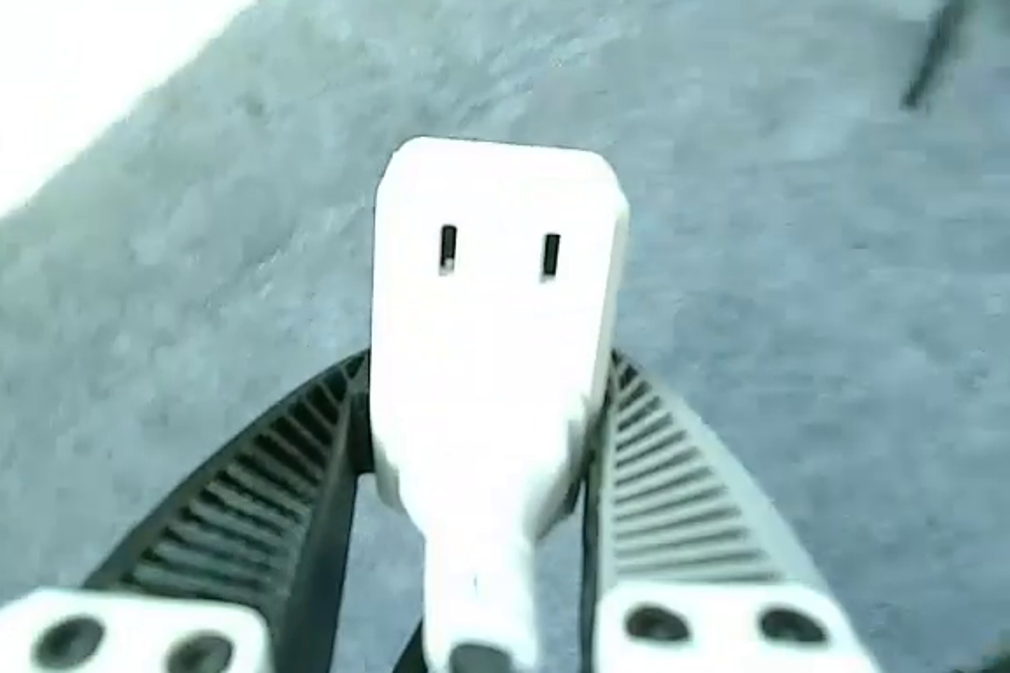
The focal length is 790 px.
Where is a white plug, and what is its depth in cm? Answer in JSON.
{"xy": [502, 237], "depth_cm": 10.3}
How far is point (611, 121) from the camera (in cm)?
21.7
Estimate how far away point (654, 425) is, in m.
0.106
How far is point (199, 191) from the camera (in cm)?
25.4
